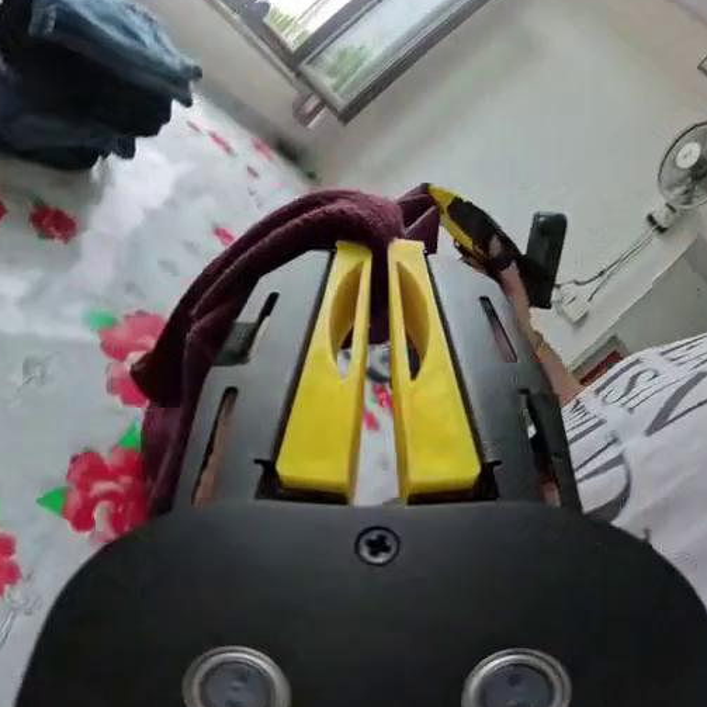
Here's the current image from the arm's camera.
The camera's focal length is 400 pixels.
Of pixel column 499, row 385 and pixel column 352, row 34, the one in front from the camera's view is pixel column 499, row 385.
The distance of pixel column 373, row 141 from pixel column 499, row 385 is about 230 cm.
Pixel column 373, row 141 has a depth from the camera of 203 cm.
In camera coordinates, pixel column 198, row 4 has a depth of 108 cm.
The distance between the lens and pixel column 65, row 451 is 31 cm.
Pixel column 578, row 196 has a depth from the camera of 159 cm.
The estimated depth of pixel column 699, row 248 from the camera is 135 cm.
